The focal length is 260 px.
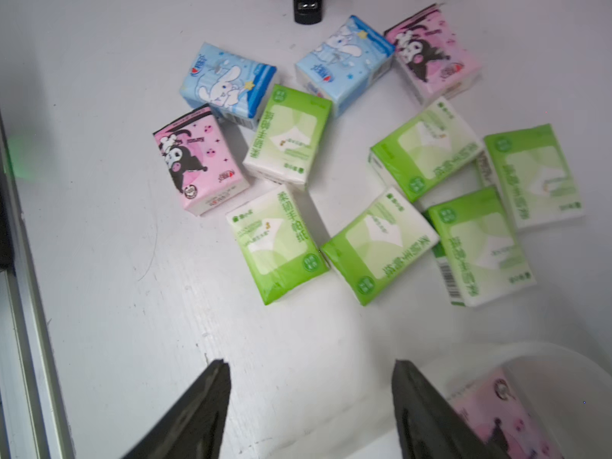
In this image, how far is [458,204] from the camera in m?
0.194

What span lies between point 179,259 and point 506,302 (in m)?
0.271

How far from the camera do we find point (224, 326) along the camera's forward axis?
0.689 feet

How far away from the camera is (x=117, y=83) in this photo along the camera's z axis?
0.845ft

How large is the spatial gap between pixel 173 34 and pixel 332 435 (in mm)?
374

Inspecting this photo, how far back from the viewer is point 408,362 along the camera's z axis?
0.287ft

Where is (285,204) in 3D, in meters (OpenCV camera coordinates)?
(-0.017, -0.019, 0.205)

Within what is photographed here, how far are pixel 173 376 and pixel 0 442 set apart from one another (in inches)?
5.46

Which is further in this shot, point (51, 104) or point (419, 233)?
point (51, 104)

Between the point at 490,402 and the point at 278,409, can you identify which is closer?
the point at 490,402

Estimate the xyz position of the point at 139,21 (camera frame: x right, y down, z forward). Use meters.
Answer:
(-0.178, -0.207, 0.271)

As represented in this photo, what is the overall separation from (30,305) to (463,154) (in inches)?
14.81

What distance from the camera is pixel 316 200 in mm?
228

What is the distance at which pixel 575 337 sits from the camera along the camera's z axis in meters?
0.200

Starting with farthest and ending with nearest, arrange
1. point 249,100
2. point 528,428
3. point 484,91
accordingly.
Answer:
point 484,91, point 249,100, point 528,428

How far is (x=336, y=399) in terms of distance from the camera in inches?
7.77

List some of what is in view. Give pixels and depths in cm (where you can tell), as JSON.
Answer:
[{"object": "loose pocket tissues", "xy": [378, 245], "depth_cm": 19.2}, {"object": "storage box", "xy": [533, 352]}]

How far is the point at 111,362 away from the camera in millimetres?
208
